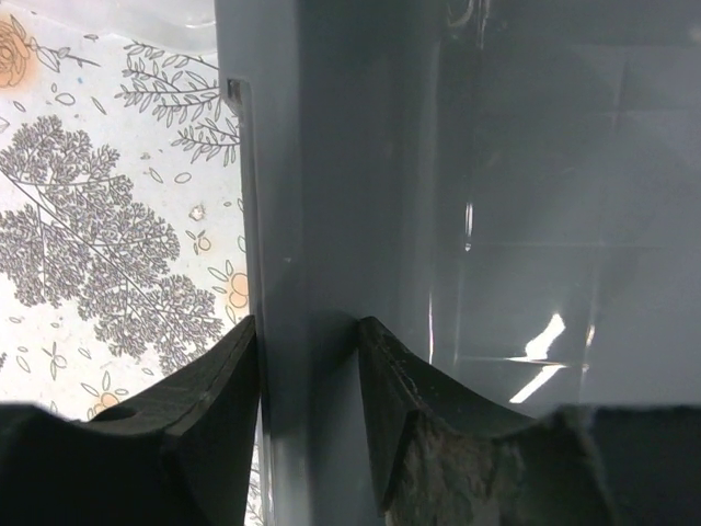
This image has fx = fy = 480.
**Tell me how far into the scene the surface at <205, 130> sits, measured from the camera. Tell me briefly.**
Depth: 19.2 cm.

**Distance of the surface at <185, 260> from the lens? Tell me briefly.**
Close to 20.6 cm.

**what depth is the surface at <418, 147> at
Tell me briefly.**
Depth: 18.4 cm.

